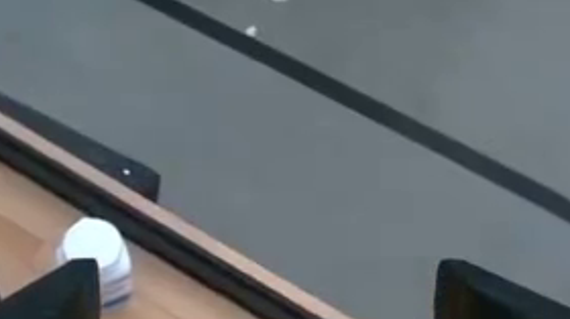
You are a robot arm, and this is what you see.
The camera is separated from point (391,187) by 1.67 m.
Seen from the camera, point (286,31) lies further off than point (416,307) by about 0.42 m.
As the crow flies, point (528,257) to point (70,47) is 1.27 m.
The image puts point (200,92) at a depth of 1.71 m.
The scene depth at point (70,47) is 1.71 m.
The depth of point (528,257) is 1.64 m.
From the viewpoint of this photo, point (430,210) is 1.65 m away.
